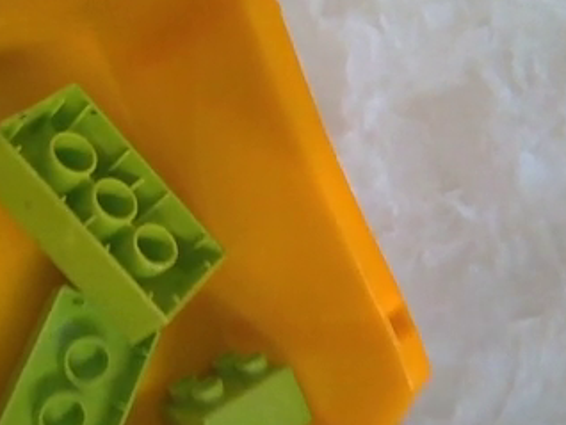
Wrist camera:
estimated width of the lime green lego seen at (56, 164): 3.6cm
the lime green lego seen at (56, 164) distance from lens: 17.8cm
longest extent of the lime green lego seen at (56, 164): 6.3cm
